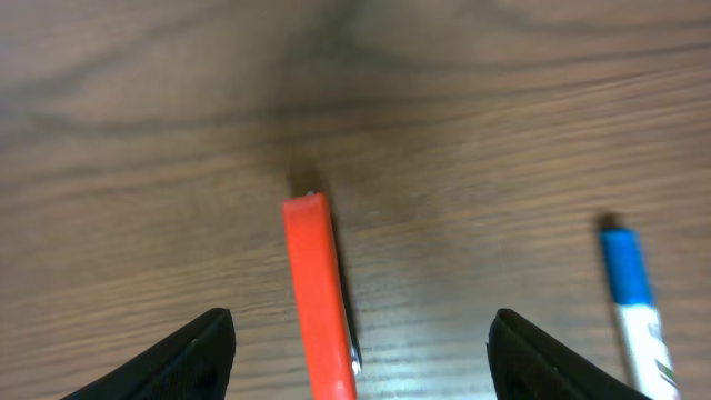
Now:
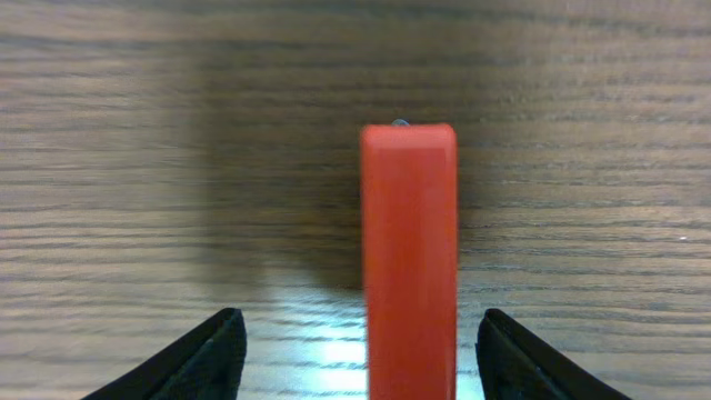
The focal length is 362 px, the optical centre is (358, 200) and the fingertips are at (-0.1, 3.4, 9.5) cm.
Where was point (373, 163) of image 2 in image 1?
[288, 219]
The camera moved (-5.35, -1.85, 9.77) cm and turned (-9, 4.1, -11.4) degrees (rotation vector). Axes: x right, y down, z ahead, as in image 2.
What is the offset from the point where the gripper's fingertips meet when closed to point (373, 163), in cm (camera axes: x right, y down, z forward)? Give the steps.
In image 1: (288, 219)
Lens distortion: small
Corrected for the turn = (288, 219) rotated by (9, -4.1, 11.4) degrees = (263, 145)
Disparity in x = 263 - 373 = -110 px
Pixels from centre = 263 - 358 = -95 px
Depth = (focal length · move right - pixels from centre · move ahead) / disparity = (362 · (-5.35) - (-95) · 9.77) / (-110) = (-1936.7 - (-928.15)) / (-110) = -1008.55 / (-110) = 9.2 cm
Right of the camera = (x - centre x) · depth / focal length = (373 - 358) · 9.2 / 362 = 0.4 cm
Down from the camera = (y - centre y) · depth / focal length = (163 - 200) · 9.2 / 362 = -0.9 cm
Offset = (right, down, depth) - fingertips = (0.4, -0.9, 9.2) - (-0.1, 3.4, 9.5) = (0.5, -4.3, -0.3) cm
Is that point where the fingertips would close? no
